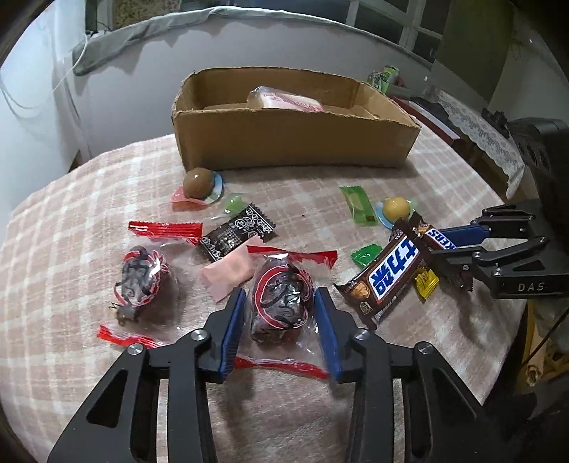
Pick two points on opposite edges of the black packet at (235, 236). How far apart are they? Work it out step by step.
Physical size ≈ 4.9 cm
Opposite edges: (208, 255), (265, 216)
Size in the image = √((265 - 208)² + (255 - 216)²) = 69 px
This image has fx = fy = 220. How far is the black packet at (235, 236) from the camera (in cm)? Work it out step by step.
Distance = focal length × physical size / size in the image = 220 × 4.9 / 69 = 15.6 cm
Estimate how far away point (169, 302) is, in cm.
11.0
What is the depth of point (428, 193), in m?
0.220
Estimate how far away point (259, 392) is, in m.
0.097
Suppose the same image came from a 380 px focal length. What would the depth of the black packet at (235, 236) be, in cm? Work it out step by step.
Distance = focal length × physical size / size in the image = 380 × 4.9 / 69 = 27.0 cm
